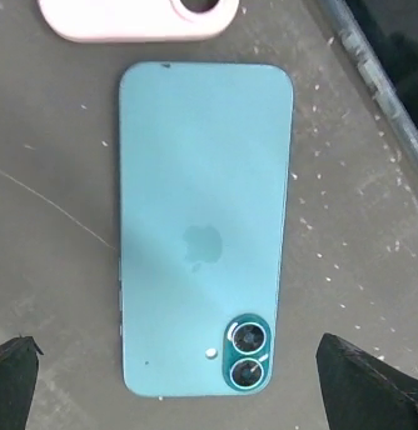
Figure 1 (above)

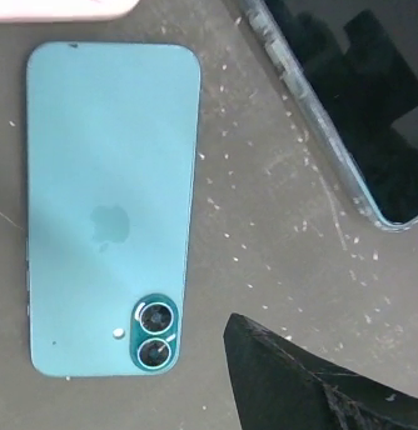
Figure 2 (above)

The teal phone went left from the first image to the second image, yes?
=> yes
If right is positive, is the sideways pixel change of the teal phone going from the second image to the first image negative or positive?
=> positive
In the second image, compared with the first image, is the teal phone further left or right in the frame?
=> left
